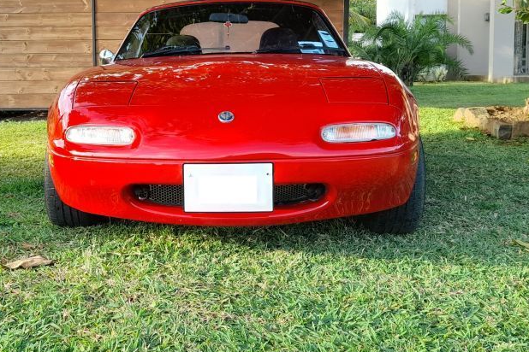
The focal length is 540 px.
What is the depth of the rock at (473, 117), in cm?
596.1
